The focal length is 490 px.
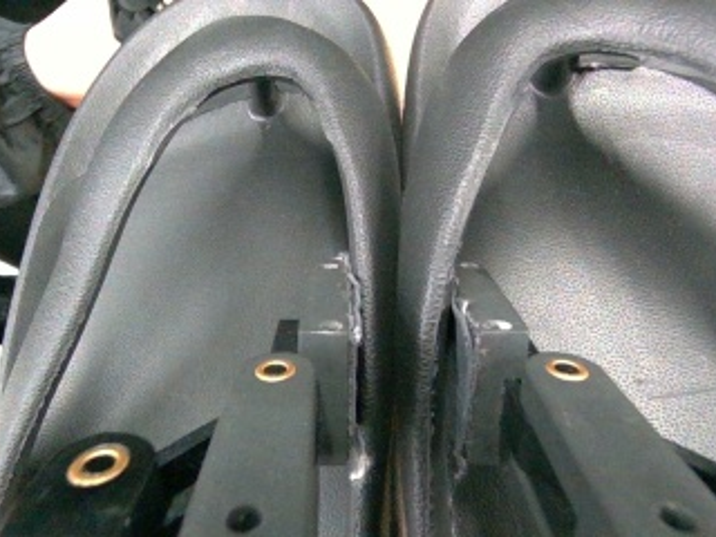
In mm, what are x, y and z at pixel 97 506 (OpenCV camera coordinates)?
(-28, 26, 52)

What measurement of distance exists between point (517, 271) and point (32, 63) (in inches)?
13.58

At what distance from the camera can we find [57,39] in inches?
11.79

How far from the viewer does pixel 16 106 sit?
1.068ft

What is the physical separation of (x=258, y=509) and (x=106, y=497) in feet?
0.060

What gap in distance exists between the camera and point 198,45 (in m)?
0.105

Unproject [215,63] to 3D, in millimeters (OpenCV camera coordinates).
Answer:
(-30, -44, 103)

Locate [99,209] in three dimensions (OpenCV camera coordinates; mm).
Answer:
(-58, -13, 109)

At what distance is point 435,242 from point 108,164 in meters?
0.074

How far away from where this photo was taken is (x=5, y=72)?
1.039 ft

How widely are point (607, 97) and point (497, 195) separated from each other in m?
0.046

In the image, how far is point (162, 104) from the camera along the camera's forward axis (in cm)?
10.4

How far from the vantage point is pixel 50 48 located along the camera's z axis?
304mm

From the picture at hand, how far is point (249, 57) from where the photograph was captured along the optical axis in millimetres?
101

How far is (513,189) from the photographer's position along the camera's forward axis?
0.458 ft

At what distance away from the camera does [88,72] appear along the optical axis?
1.006ft
